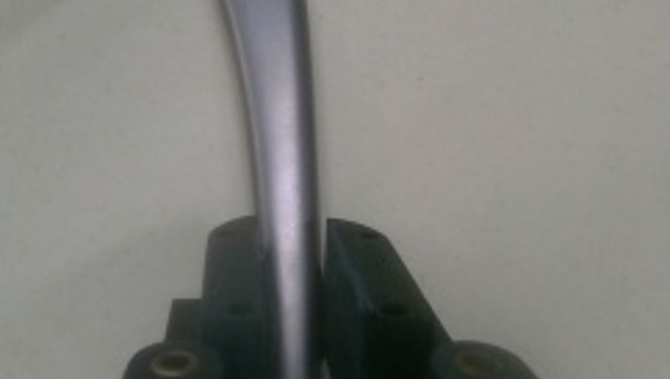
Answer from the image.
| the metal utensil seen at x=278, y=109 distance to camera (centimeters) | 10.7 |
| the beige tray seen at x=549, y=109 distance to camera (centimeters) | 14.4 |
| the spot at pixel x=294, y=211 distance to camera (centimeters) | 9.7 |
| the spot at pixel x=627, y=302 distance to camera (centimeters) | 13.4 |
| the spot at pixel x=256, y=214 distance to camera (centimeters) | 10.2 |
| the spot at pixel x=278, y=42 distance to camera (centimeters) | 11.0 |
